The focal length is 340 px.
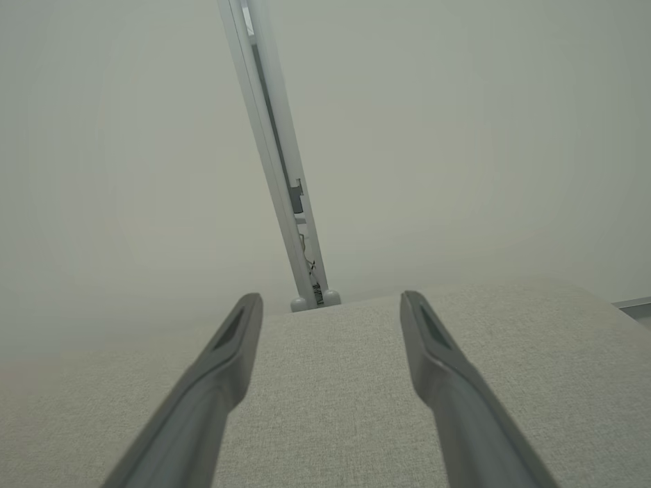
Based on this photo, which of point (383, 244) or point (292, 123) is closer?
point (292, 123)

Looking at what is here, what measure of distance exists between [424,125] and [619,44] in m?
0.360

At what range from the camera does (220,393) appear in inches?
2.88

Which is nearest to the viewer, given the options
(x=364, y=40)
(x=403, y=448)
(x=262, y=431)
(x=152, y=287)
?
(x=403, y=448)

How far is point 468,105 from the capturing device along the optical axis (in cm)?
64.4

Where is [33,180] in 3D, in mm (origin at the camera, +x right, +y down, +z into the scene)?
(-577, -126, 672)

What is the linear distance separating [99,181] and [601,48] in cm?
95.7

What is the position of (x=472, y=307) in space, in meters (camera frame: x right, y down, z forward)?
(0.181, 0.078, 0.414)

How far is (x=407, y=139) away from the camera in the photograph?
2.186 ft

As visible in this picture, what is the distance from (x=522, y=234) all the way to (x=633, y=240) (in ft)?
0.827

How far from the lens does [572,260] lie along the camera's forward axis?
29.41 inches

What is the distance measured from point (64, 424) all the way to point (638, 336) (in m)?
0.597

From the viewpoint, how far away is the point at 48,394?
398 millimetres

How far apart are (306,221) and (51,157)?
507 mm

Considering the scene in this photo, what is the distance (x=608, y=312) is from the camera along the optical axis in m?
0.372

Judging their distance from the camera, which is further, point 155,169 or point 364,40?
point 155,169

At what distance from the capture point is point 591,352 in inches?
12.13

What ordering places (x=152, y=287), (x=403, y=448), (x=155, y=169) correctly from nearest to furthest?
1. (x=403, y=448)
2. (x=155, y=169)
3. (x=152, y=287)

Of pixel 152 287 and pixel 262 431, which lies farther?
pixel 152 287

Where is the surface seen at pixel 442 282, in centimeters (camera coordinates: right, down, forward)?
(26.6, 9.0, 77.3)

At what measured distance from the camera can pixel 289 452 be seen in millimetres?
258

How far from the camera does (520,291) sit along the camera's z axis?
0.434m

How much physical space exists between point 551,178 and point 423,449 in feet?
2.129
